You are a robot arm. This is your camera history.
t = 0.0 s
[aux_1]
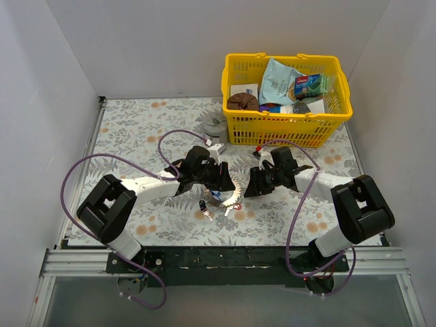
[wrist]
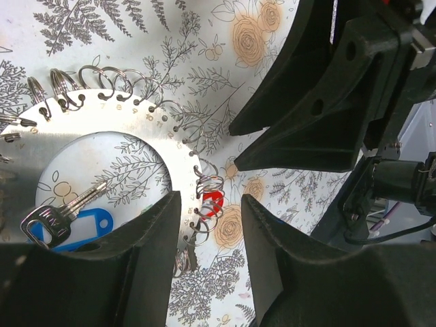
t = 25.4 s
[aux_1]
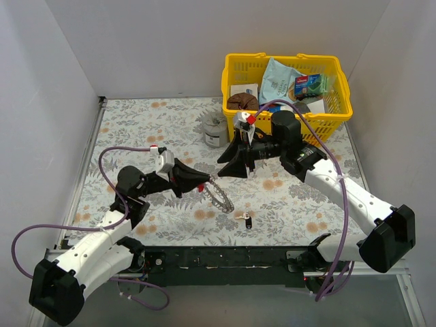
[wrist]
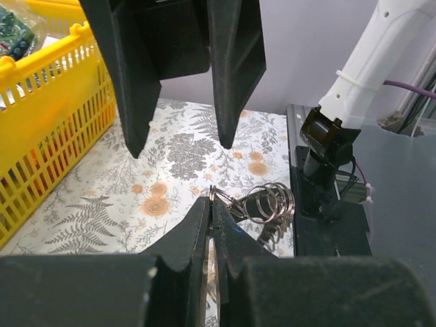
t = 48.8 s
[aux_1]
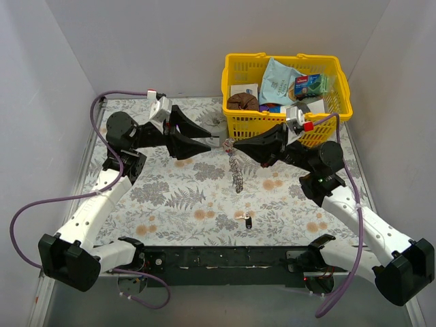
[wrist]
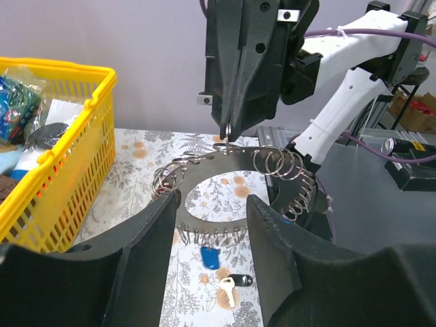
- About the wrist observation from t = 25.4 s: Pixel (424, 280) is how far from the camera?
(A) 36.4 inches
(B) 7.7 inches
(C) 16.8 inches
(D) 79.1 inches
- C
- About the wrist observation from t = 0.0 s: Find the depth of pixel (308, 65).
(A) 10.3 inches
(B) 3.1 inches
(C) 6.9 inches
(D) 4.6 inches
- C
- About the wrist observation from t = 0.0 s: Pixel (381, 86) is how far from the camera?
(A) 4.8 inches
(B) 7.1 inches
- A
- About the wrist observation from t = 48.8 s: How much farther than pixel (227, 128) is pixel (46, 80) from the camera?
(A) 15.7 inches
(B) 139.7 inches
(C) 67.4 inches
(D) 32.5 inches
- A
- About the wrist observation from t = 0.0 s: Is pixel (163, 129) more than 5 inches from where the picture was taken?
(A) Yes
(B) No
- A
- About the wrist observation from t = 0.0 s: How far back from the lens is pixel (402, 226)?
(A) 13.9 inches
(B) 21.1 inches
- B
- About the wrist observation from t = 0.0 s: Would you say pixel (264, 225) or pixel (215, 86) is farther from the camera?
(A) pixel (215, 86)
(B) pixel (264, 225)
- A
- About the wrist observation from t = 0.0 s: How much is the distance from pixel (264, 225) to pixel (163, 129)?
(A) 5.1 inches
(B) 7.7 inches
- A
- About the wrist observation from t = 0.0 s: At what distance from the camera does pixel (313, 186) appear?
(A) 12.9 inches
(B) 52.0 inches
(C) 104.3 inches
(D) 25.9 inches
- A
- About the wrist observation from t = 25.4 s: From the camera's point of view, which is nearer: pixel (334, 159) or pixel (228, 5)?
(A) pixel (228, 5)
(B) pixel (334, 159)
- A
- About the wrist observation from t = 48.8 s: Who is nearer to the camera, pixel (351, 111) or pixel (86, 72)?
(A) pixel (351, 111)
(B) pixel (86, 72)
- A
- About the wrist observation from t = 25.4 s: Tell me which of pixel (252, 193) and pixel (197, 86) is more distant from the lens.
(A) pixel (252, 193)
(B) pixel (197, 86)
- B
